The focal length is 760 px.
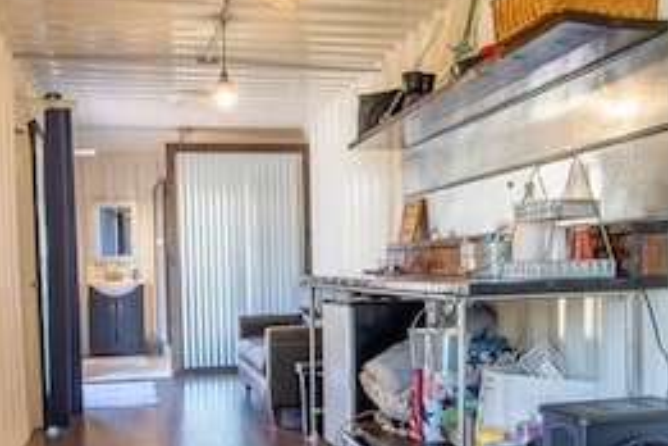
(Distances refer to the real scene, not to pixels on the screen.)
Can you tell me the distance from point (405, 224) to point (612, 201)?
2.10 m

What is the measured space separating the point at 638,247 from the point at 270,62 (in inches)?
138

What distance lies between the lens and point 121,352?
9.50m

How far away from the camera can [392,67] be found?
18.1 ft

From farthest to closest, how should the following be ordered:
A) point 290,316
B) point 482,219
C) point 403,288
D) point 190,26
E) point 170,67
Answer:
1. point 290,316
2. point 170,67
3. point 190,26
4. point 482,219
5. point 403,288

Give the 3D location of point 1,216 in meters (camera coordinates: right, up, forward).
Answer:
(-1.89, 0.03, 4.33)

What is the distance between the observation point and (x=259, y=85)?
20.7 ft

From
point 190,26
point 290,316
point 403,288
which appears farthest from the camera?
point 290,316

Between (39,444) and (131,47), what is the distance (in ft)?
8.76

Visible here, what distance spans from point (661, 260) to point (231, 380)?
17.8ft

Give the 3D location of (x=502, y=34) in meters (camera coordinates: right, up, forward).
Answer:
(0.63, 0.69, 2.94)

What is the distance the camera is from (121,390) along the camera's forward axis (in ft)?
22.4

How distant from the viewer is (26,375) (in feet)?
16.9

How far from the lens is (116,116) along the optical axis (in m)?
7.78

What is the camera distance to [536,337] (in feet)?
11.3

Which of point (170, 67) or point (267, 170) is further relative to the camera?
point (267, 170)

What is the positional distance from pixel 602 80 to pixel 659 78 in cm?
30

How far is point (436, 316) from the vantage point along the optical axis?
3.52 meters

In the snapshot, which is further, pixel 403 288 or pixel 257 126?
pixel 257 126

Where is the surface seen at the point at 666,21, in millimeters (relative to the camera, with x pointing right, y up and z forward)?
(1124, 669, 2697)

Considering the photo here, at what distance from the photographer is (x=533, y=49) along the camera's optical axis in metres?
2.94

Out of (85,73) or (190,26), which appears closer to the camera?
(190,26)

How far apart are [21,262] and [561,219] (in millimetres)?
3779
